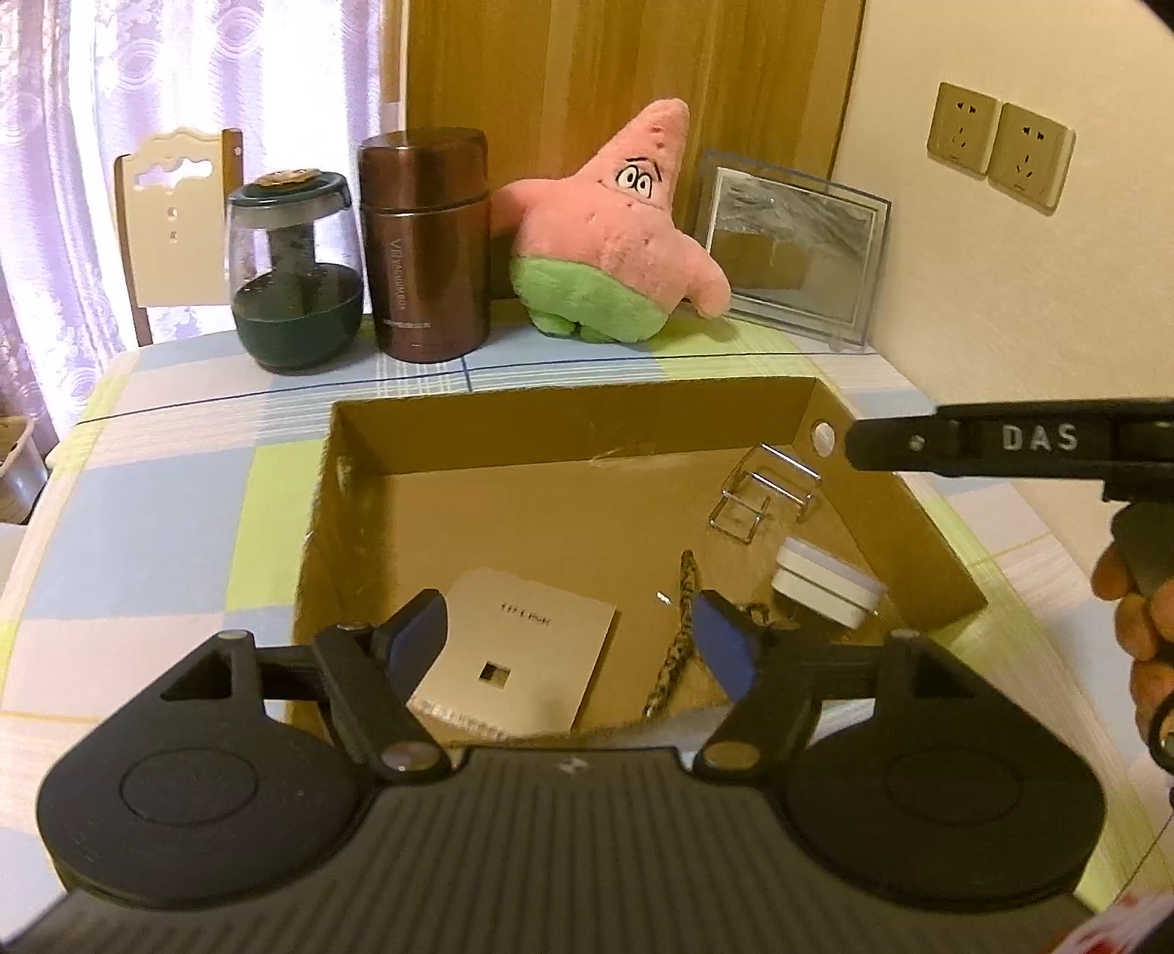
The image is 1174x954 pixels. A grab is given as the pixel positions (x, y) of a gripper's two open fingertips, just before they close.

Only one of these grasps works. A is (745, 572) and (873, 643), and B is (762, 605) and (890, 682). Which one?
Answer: A

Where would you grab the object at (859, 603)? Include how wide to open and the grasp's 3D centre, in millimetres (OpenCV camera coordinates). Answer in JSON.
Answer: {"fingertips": [[751, 566], [875, 632]], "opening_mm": 80, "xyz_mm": [129, 71, 267]}

